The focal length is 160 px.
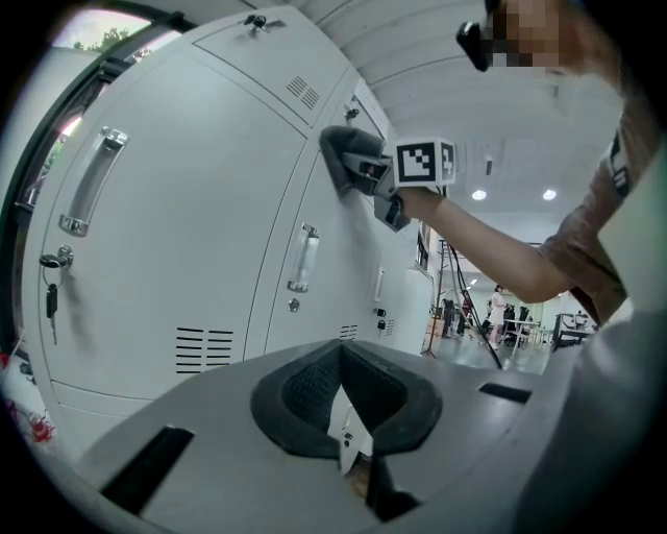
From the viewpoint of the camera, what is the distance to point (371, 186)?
27.3cm

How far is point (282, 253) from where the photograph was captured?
0.219 m

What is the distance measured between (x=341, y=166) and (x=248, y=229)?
0.215 m

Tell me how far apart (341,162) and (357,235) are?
6.35 inches

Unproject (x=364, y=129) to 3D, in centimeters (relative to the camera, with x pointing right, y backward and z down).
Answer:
(8.1, -36.3, -38.8)

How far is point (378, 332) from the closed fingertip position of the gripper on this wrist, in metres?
0.434

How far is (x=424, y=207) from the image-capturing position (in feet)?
0.736

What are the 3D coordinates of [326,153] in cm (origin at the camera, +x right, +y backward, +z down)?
(-1.7, -26.1, -21.2)

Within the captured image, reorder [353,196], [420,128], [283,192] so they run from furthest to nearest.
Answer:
[420,128], [353,196], [283,192]

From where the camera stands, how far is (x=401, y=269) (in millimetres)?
618

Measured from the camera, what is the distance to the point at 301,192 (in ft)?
0.769

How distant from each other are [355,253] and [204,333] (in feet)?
1.018

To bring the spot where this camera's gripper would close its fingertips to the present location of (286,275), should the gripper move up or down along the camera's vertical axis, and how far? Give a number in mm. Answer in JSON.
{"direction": "up", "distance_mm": 38}

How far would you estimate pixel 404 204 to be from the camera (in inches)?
9.71

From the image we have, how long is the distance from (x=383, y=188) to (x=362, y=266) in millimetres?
196

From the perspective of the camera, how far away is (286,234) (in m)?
0.221

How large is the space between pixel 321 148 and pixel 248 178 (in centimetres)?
16.2

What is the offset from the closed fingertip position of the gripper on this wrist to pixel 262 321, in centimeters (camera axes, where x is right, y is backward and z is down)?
(-11.0, -9.0, 2.5)

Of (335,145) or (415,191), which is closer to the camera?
(415,191)

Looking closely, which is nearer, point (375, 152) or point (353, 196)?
point (375, 152)

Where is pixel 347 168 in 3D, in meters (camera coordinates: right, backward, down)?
(0.023, -0.280, -0.191)

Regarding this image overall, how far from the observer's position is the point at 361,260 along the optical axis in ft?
1.233

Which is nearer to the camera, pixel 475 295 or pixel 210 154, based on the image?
pixel 210 154

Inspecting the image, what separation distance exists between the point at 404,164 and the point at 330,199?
0.146 meters

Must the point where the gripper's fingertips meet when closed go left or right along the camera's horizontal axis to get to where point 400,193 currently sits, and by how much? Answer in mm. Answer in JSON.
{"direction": "right", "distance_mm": 99}

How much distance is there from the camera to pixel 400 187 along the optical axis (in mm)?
228

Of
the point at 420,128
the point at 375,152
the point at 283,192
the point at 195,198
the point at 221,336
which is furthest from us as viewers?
the point at 420,128
